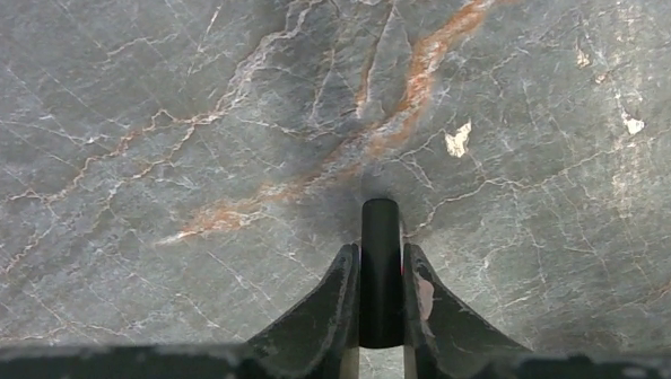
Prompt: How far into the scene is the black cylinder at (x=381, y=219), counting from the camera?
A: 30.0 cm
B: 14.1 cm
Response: B

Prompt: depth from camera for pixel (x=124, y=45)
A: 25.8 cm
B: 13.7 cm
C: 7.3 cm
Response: B

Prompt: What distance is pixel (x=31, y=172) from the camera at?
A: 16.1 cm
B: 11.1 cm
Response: A

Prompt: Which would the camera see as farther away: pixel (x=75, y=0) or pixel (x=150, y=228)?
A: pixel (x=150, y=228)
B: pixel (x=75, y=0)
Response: A

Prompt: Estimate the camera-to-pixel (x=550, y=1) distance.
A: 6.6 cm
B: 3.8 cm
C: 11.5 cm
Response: C

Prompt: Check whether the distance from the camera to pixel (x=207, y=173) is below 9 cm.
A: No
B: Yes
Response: A

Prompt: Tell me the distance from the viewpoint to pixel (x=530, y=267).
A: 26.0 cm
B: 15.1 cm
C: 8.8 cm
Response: B

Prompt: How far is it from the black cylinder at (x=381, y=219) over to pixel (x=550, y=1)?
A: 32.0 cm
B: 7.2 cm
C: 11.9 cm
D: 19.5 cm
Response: B

